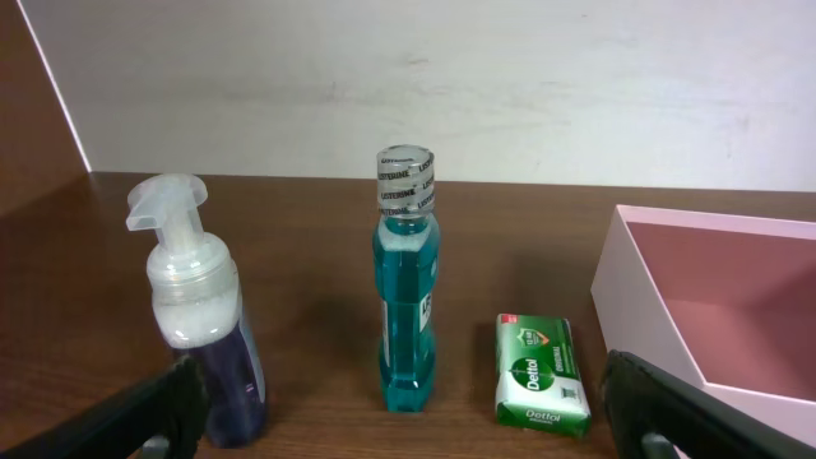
<question>Any idea how far the purple foam pump bottle at (200,319) is from the blue mouthwash bottle at (407,287) in inches? Roughly is fine. Answer in a sentence.</question>
<answer>A string stretched from the purple foam pump bottle at (200,319) to the blue mouthwash bottle at (407,287) would measure 4 inches.</answer>
<question>So how far away from us is the green soap packet at (541,374) in this picture in inches? Roughly is fine. Answer in a sentence.</question>
<answer>The z-distance from the camera to the green soap packet at (541,374) is 11 inches.</answer>
<question>Does the blue mouthwash bottle at (407,287) stretch wider than 3 inches? Reply YES or NO.</question>
<answer>NO</answer>
